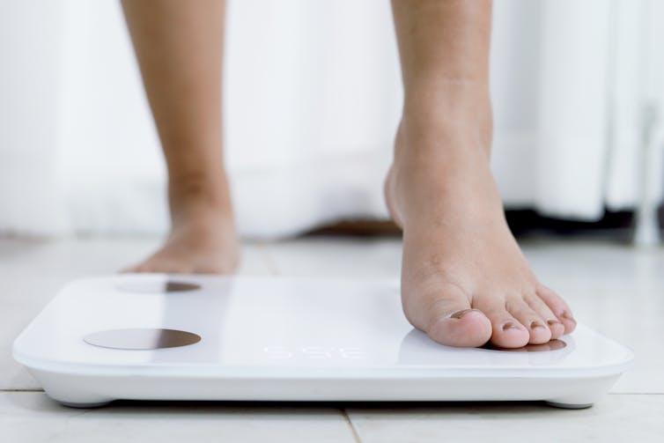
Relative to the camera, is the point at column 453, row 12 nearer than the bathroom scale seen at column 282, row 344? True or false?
false
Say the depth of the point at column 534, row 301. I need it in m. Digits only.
0.677
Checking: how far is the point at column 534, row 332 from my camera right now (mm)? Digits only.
638
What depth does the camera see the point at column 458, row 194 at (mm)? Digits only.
716
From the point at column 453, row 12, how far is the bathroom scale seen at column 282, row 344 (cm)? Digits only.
24.6
